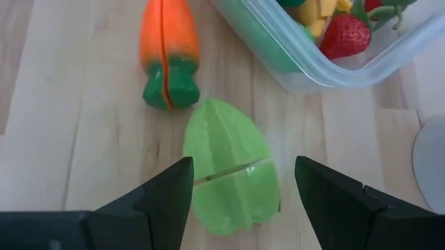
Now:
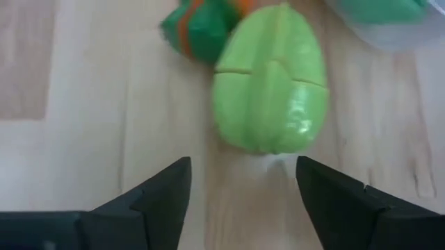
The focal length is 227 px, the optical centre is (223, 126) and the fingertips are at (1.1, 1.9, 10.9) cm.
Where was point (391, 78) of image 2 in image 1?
[302, 111]
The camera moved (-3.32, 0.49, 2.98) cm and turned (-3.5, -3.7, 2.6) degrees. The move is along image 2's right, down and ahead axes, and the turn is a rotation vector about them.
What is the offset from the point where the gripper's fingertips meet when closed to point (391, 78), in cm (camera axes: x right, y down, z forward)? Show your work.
Match in image 1: (302, 111)
Lens distortion: small
With the camera's turn undone = (302, 111) rotated by (3.5, 3.7, -2.6) degrees = (318, 92)
Disparity in x = 318 - 391 = -73 px
Pixels from centre = 318 - 223 = 95 px
Depth = (focal length * move right - pixels from centre * move ahead) / disparity = (227 * (-3.32) - 95 * 2.98) / (-73) = (-753.64 - 283.1) / (-73) = -1036.74 / (-73) = 14.2 cm
Right of the camera ≈ 10.7 cm
Down from the camera ≈ -3.0 cm
Offset = (right, down, depth) - fingertips = (10.7, -3.0, 14.2) - (1.1, 1.9, 10.9) = (9.6, -4.9, 3.3) cm
Would closing now pinch that exact spot? no
